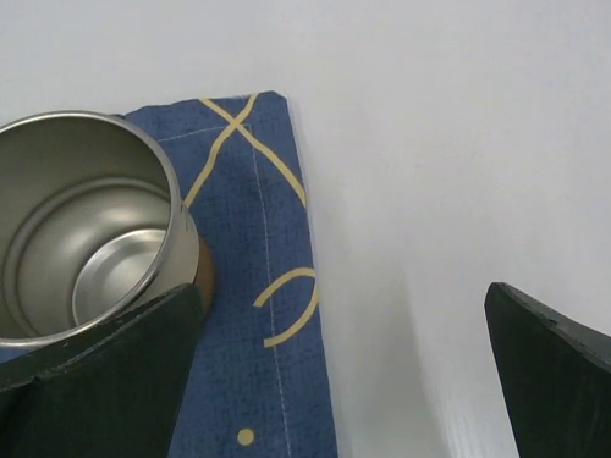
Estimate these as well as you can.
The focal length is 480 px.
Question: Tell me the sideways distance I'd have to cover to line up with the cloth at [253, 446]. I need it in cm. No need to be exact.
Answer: 4 left

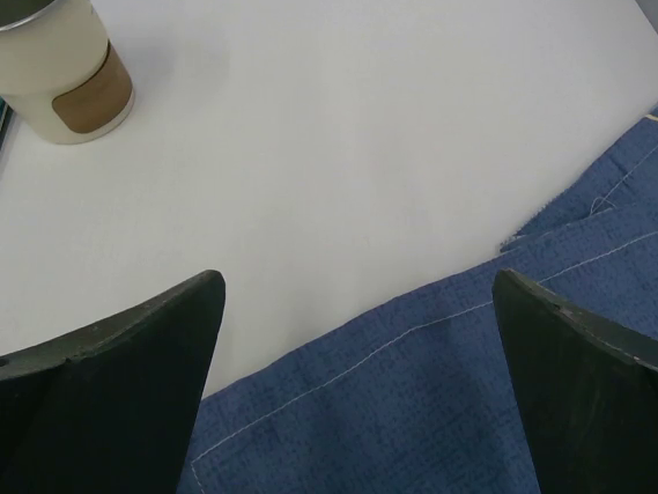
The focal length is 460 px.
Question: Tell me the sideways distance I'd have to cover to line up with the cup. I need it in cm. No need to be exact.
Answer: 16 left

